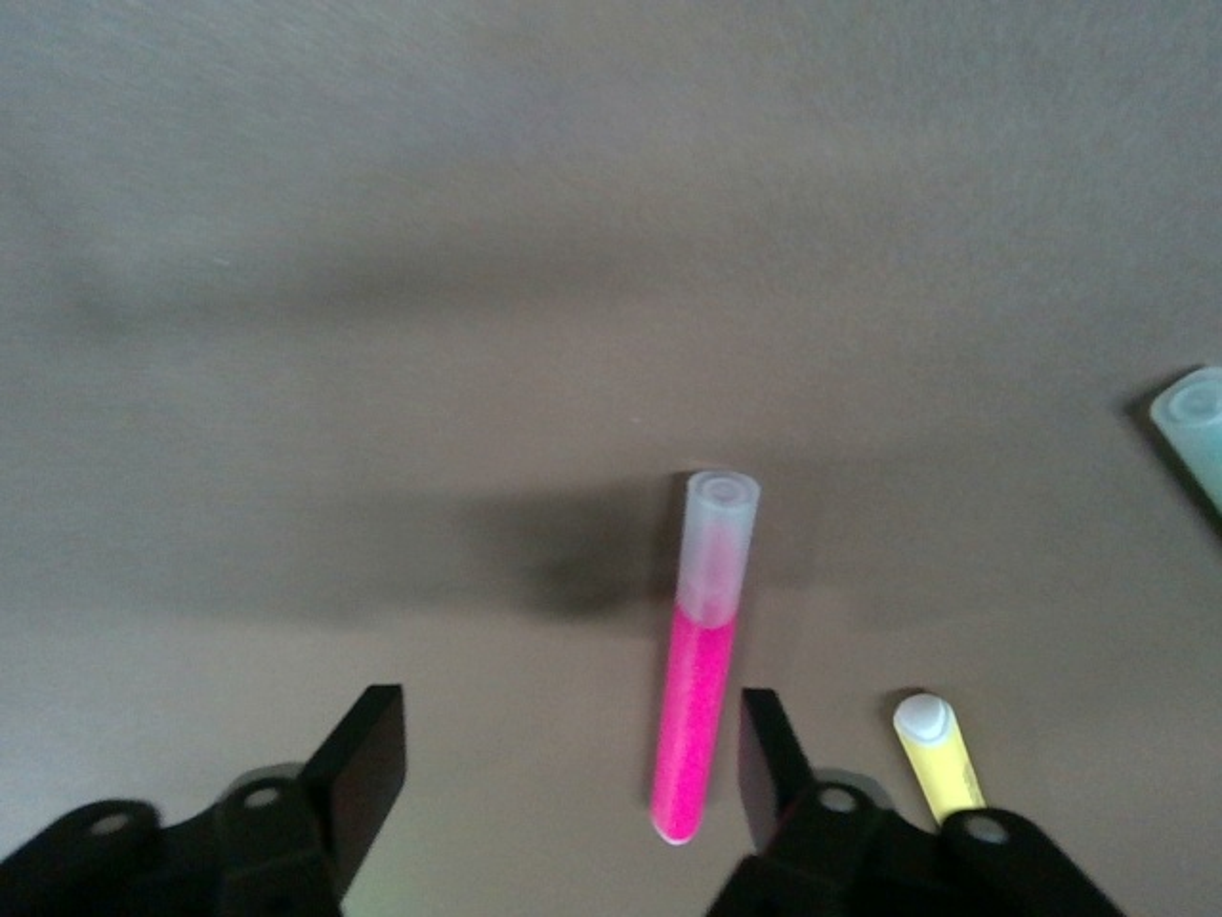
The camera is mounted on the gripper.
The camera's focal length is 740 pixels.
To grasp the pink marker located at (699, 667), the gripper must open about 16 mm.
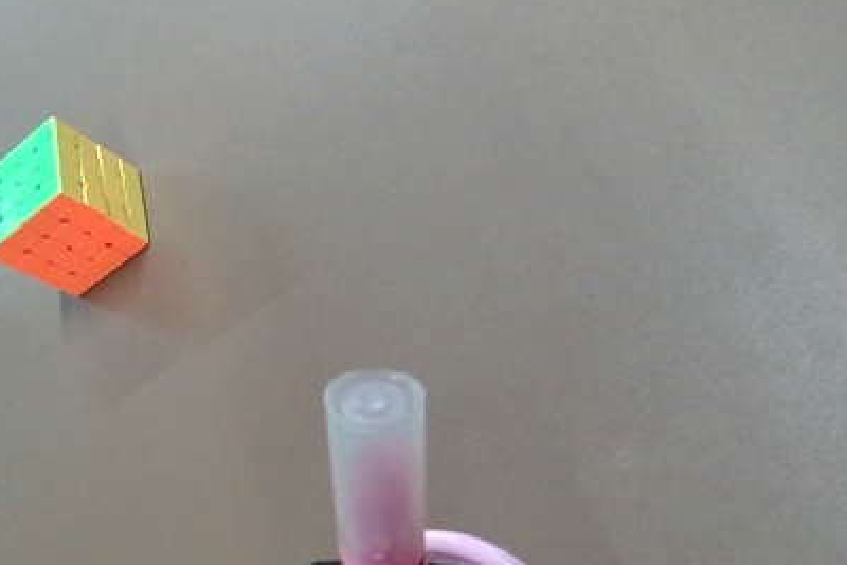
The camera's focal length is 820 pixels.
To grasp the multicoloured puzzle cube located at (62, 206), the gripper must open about 88 mm.
